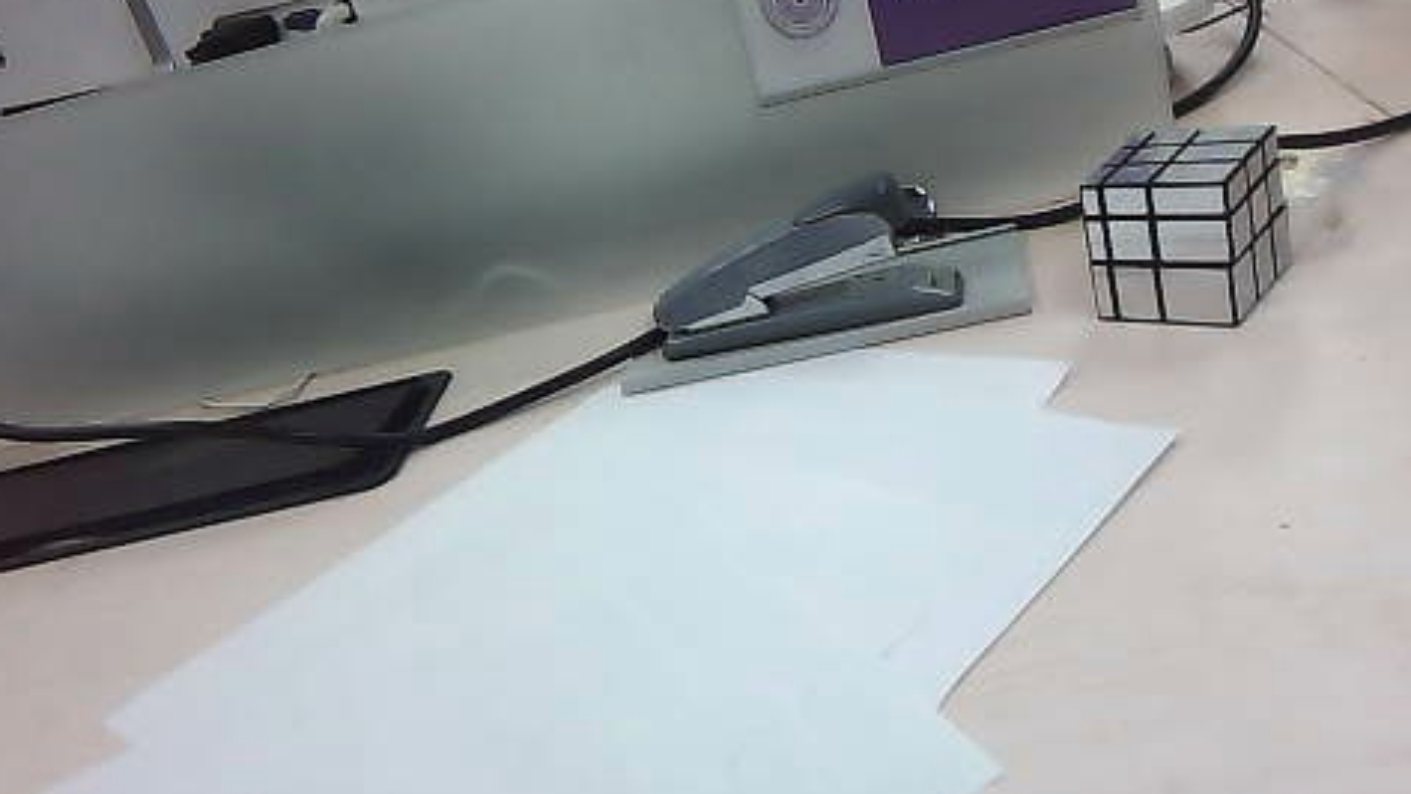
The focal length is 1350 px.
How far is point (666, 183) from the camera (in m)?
0.670
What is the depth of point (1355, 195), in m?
0.588
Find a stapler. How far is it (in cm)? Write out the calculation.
Position in the image: (824, 273)
Edge pixels: (793, 215), (815, 333)
Size in the image = sqrt((815 - 793)^2 + (333 - 215)^2) = 120 px
Physical size ≈ 5.1 cm
Depth = focal length * physical size / size in the image = 1350 * 5.1 / 120 = 57.4 cm
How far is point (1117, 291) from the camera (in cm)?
53.3
